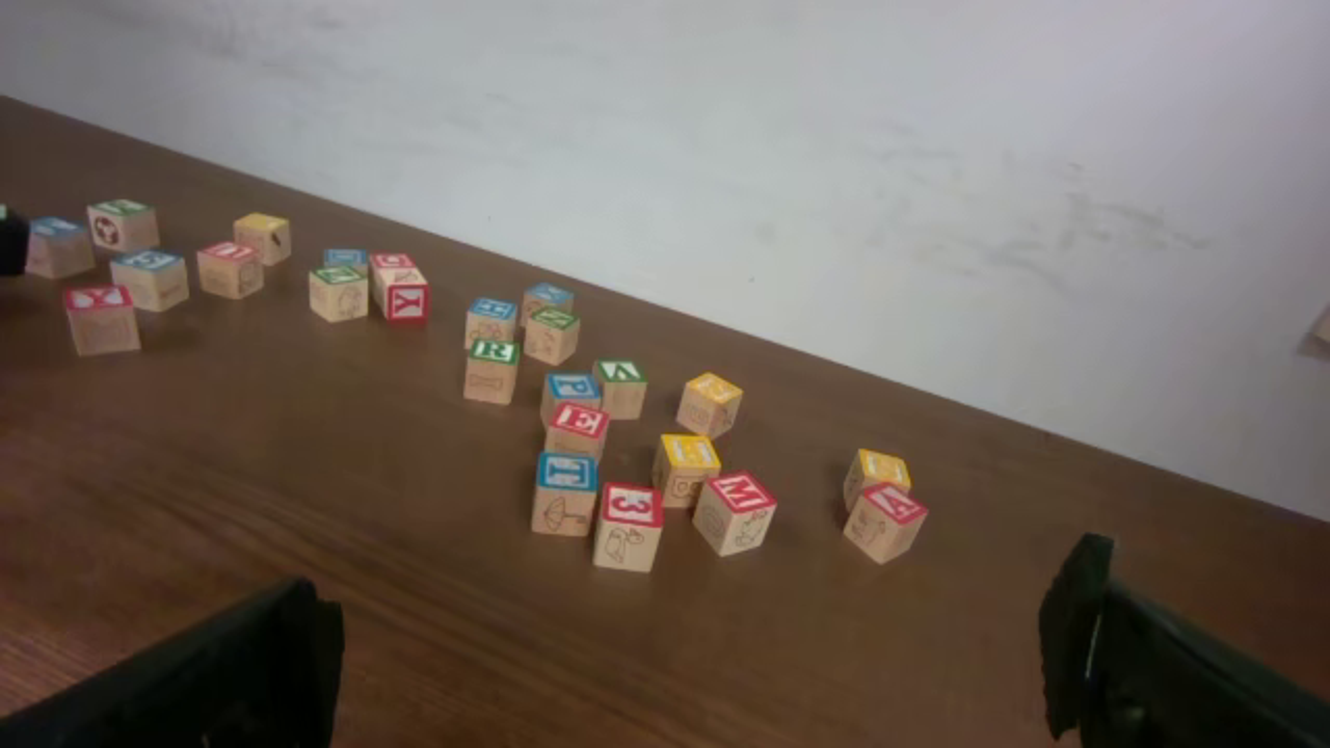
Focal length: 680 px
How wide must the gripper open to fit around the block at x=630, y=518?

1.2 inches.

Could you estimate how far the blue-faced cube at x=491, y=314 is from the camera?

19.1 inches.

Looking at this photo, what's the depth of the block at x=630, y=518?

13.0 inches.

